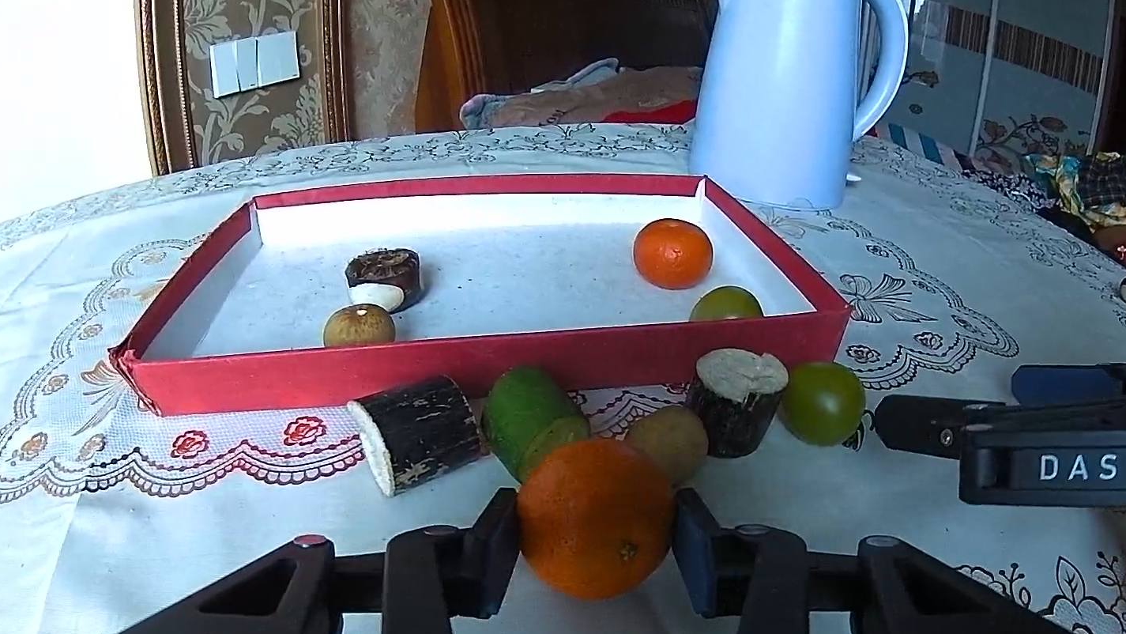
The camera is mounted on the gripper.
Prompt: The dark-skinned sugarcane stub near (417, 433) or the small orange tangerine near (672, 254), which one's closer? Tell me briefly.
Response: Going with the dark-skinned sugarcane stub.

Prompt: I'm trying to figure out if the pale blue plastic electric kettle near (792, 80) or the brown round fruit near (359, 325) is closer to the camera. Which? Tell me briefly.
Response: Going with the brown round fruit.

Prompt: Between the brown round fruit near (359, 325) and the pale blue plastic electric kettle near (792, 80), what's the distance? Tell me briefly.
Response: ~39.3 centimetres

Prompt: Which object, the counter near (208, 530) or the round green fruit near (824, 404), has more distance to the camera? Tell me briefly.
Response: It would be the round green fruit.

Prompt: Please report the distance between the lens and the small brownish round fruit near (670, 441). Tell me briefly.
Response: It's roughly 19.2 centimetres from the lens.

